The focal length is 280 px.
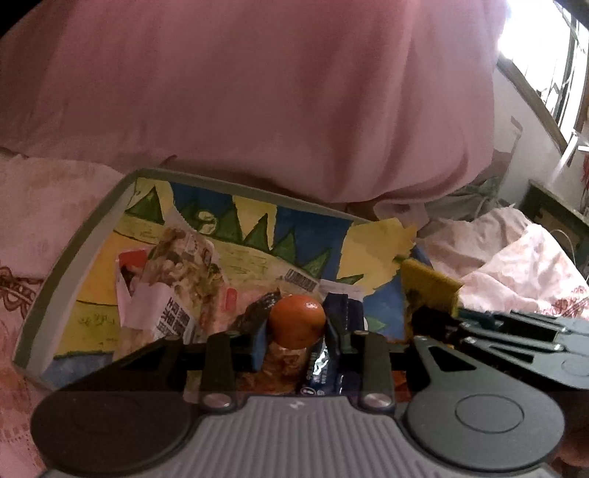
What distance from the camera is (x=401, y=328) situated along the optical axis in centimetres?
26.1

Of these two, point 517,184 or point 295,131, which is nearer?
point 295,131

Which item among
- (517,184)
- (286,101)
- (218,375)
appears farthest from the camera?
(517,184)

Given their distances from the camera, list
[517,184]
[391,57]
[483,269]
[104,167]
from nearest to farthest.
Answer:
[104,167]
[391,57]
[483,269]
[517,184]

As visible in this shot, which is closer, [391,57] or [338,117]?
[391,57]

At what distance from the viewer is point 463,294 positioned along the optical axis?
0.28 metres

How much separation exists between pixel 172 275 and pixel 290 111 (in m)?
0.35

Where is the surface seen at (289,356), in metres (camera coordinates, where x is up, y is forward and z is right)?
(-0.065, 0.164, -0.006)

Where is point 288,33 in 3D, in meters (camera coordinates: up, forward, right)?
(0.370, 0.344, -0.016)

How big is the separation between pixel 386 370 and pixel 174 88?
0.49m

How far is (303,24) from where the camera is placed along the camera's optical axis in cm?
33.3

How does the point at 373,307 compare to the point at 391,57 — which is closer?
the point at 373,307

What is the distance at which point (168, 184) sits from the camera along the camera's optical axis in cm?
28.5

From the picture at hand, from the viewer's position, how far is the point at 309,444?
0.05 m

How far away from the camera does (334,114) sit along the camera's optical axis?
39.2 cm

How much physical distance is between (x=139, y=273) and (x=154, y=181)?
0.432 feet

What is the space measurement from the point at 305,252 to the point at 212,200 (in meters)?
0.12

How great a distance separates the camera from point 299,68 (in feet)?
1.22

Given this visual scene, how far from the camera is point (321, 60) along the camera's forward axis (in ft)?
1.17

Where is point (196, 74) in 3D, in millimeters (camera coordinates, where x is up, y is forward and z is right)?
(302, 361, -170)

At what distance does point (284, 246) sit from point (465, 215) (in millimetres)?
535

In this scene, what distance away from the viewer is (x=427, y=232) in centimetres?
51.2

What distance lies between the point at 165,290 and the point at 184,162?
0.28 meters
